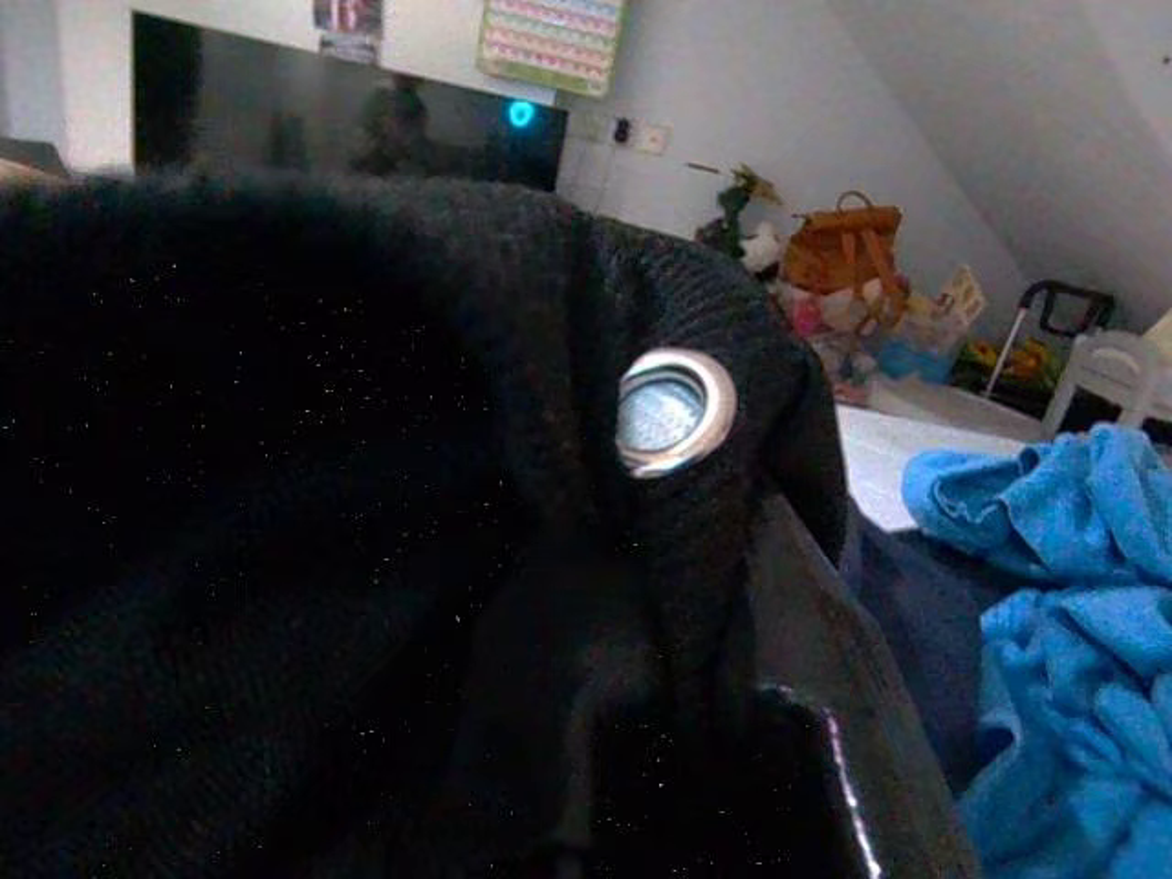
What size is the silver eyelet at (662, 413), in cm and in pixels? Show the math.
True size ≈ 1.0 cm
Opposite edges: (620, 410), (733, 419)
Apparent size = √((733 − 620)² + (419 − 410)²) = 113 px
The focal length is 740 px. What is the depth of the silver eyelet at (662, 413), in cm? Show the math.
Distance from the camera = focal length × true size ÷ apparent size = 740 × 1.0 ÷ 113 = 6.5 cm
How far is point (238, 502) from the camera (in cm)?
7.0
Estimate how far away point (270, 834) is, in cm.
6.4
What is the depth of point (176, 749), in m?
0.07
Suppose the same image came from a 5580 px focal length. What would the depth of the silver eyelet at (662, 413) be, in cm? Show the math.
Distance from the camera = focal length × true size ÷ apparent size = 5580 × 1.0 ÷ 113 = 49.4 cm
